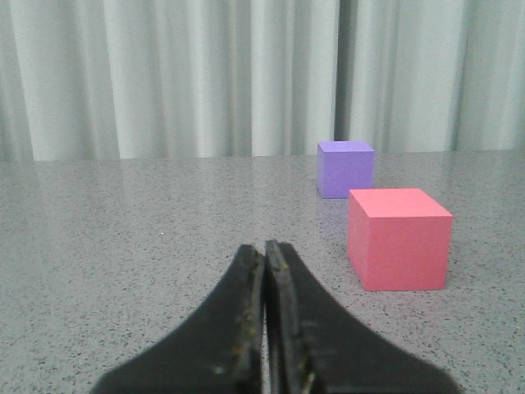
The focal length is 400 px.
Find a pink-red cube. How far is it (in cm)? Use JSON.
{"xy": [399, 230], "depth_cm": 28.8}
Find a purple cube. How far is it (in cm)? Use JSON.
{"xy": [345, 162], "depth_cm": 48.4}
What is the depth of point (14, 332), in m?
0.264
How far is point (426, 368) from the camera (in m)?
0.060
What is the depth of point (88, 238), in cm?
39.8
